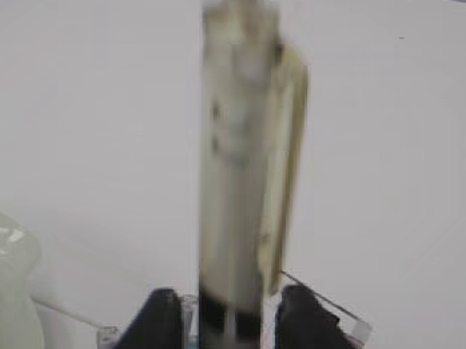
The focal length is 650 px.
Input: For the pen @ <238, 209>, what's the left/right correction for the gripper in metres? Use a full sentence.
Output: The horizontal offset in the image from the tool tip to the pen @ <238, 209> is 0.002 m to the right.
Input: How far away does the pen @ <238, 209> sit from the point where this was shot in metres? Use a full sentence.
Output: The pen @ <238, 209> appears at a camera distance of 0.100 m.
